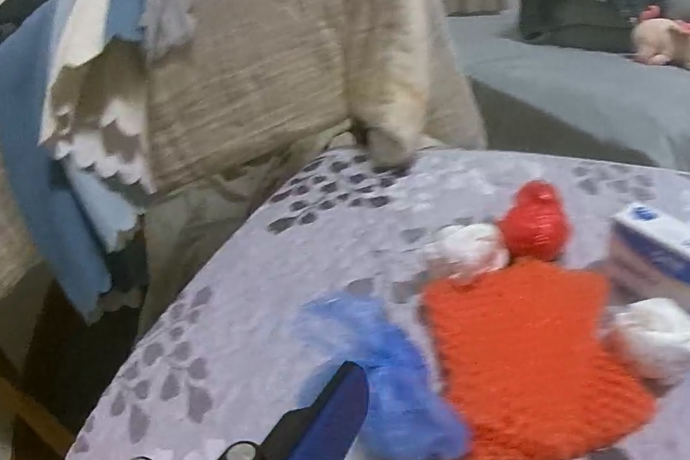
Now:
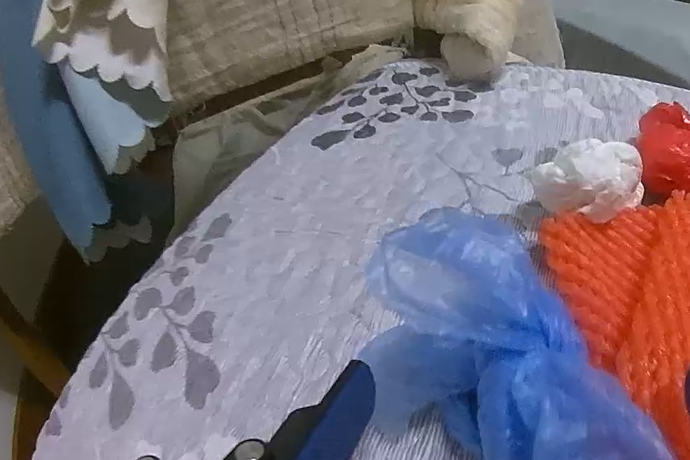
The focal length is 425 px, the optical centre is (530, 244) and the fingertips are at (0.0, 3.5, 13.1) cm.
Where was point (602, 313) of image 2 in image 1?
[456, 349]
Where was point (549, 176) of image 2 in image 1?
[428, 254]
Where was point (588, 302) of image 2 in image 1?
[448, 342]
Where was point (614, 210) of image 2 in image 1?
[472, 276]
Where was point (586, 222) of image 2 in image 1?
[453, 285]
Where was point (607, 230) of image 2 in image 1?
[470, 290]
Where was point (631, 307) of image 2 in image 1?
[476, 343]
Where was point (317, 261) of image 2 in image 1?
[276, 320]
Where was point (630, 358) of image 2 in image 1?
[465, 376]
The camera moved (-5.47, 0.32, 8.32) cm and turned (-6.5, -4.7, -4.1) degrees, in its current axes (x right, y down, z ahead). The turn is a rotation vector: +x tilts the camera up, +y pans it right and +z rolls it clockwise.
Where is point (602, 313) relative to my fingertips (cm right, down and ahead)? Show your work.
In image 1: (456, 349)
Lens distortion: small
Without the rotation = (456, 349) rotated by (6.5, 4.7, 4.1) degrees = (487, 294)
Disparity in x = 487 - 602 = -115 px
Pixels from centre = 487 - 530 = -43 px
Depth = (focal length * move right - pixels from centre * move ahead) / disparity = (425 * (-5.47) - (-43) * 8.32) / (-115) = (-2324.75 - (-357.76)) / (-115) = -1966.99 / (-115) = 17.1 cm
Right of the camera = (x - centre x) * depth / focal length = (602 - 530) * 17.1 / 425 = 2.9 cm
Down from the camera = (y - centre y) * depth / focal length = (313 - 244) * 17.1 / 425 = 2.8 cm
Offset = (right, down, depth) - fingertips = (2.9, 2.8, 17.1) - (0.0, 3.5, 13.1) = (2.9, -0.7, 4.0) cm
Between the fingers? no
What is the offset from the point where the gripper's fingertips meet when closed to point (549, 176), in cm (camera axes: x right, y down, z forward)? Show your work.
In image 1: (428, 254)
Lens distortion: small
Without the rotation = (428, 254) rotated by (6.5, 4.7, 4.1) degrees = (465, 200)
Disparity in x = 465 - 549 = -84 px
Pixels from centre = 465 - 530 = -65 px
Depth = (focal length * move right - pixels from centre * move ahead) / disparity = (425 * (-5.47) - (-65) * 8.32) / (-84) = (-2324.75 - (-540.8)) / (-84) = -1783.95 / (-84) = 21.2 cm
Right of the camera = (x - centre x) * depth / focal length = (549 - 530) * 21.2 / 425 = 0.9 cm
Down from the camera = (y - centre y) * depth / focal length = (176 - 244) * 21.2 / 425 = -3.4 cm
Offset = (right, down, depth) - fingertips = (0.9, -3.4, 21.2) - (0.0, 3.5, 13.1) = (0.9, -6.9, 8.1) cm
Between the fingers? no
